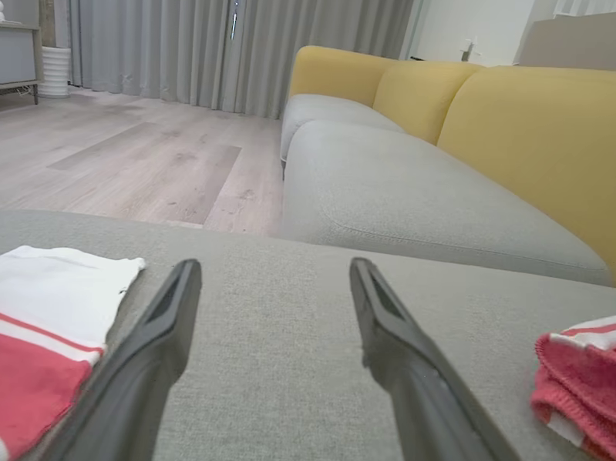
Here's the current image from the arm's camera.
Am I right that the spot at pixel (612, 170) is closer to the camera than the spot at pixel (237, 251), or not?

no

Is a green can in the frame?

no

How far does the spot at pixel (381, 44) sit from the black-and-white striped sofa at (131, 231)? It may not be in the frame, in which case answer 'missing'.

missing

